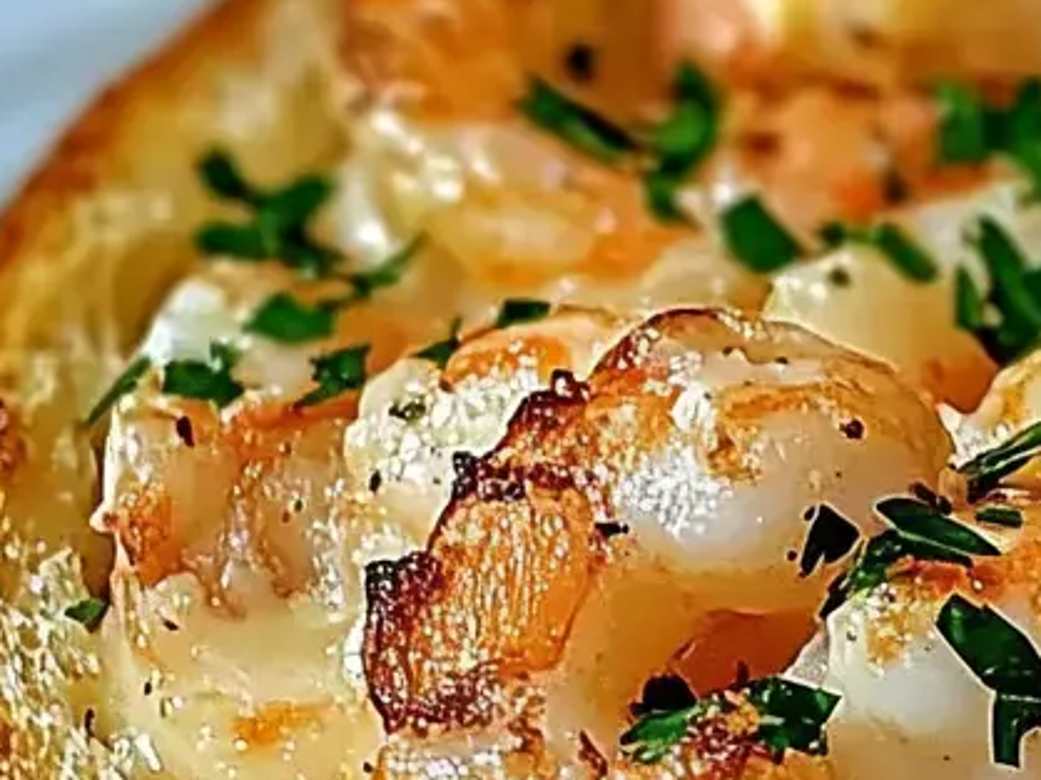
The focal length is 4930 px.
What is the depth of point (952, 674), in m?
0.295
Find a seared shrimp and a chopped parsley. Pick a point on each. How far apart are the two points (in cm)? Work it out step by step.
Seared shrimp: pixel (564, 666), depth ≈ 30.1 cm
Chopped parsley: pixel (765, 703), depth ≈ 30.1 cm
Difference across the image ≈ 1.3 cm
Depth difference = 30.1 − 30.1 = 0.0 cm
Total distance = √(difference across the image² + depth difference²) = √(1.3² + 0.0²) = 1.3 cm
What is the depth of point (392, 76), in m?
0.363
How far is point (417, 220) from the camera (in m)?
0.357
